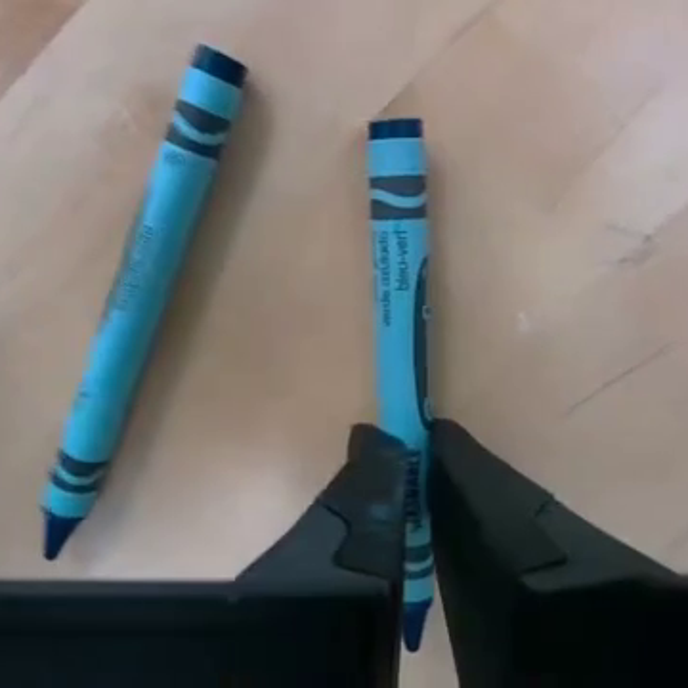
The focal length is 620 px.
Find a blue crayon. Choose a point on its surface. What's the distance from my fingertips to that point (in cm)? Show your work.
Where the fingertips would meet: pixel (418, 457), depth ≈ 11.0 cm
Blue crayon: pixel (211, 88), depth ≈ 7.9 cm
Ahead = object depth - fingertip depth = 7.9 - 11.0 = -3.1 cm
Right of the fingertips ≈ -2.9 cm
Down from the fingertips ≈ -5.3 cm
Distance = √(ahead² + right² + down²) = √((-3.1)² + (-2.9)² + (-5.3)²) = 6.8 cm
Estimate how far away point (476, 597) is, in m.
0.073
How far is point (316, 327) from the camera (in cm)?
8.9
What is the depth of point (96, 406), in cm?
9.1
